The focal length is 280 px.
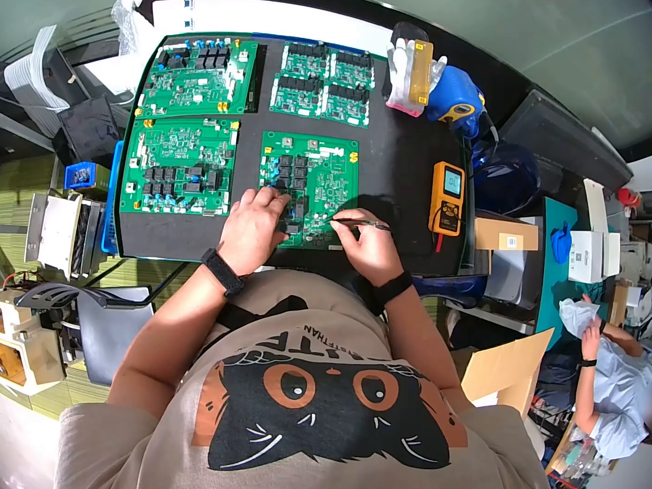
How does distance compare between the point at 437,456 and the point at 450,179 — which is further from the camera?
the point at 450,179

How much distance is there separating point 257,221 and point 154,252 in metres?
0.212

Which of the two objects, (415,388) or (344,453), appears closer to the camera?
(344,453)

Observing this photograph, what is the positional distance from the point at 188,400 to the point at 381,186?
1.523ft

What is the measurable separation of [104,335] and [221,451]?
0.927m

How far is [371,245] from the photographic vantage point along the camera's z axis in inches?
15.57

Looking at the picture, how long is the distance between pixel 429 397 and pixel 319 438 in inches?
3.95

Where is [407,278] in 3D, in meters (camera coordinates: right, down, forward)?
(0.122, 0.050, 0.410)

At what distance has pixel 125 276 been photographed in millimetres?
1119

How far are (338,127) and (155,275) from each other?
1.075 metres

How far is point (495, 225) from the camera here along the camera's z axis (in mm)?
683

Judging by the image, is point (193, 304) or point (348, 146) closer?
point (193, 304)

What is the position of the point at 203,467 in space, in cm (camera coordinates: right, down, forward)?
(-7.4, 13.9, 12.3)

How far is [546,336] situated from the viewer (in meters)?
0.630

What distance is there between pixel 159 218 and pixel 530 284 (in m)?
1.356

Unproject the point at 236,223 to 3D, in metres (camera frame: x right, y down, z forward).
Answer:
(-0.122, -0.030, 0.371)

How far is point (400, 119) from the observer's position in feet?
1.744

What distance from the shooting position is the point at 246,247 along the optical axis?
0.354m

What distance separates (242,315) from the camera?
1.121 ft

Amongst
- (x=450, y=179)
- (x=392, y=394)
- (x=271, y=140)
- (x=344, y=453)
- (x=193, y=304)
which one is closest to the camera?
(x=344, y=453)

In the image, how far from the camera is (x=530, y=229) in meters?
0.732

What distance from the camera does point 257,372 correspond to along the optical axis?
19.5 centimetres

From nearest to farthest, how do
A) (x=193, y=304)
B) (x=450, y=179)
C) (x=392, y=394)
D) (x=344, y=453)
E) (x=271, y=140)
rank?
(x=344, y=453) < (x=392, y=394) < (x=193, y=304) < (x=271, y=140) < (x=450, y=179)
